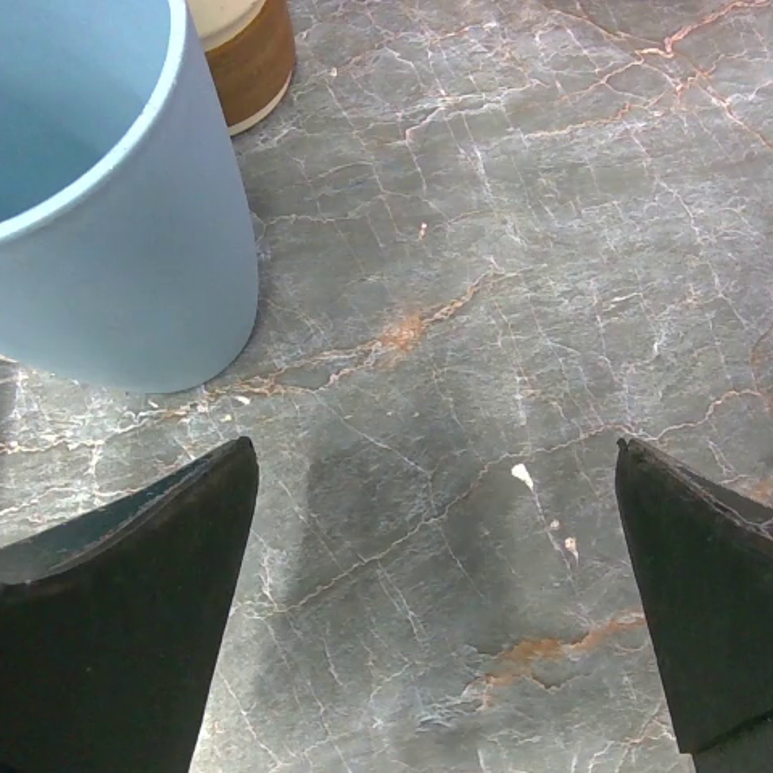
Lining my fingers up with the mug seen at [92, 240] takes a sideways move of 5.2 cm to the left.
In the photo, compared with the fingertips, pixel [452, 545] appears lower.
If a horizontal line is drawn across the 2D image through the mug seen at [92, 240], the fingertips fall below it.
